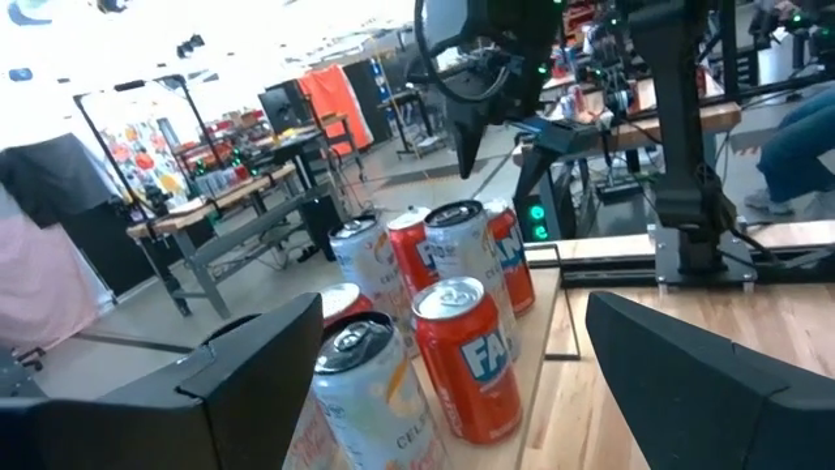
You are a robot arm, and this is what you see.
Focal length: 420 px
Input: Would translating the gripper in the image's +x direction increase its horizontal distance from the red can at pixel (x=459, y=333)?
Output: nope
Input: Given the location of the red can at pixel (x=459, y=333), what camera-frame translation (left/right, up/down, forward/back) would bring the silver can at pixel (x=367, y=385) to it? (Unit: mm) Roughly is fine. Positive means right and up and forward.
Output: (+54, +10, +73)
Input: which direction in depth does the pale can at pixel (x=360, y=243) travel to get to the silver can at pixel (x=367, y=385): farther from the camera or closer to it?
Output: closer
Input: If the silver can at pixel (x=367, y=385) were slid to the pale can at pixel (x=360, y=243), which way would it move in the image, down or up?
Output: up
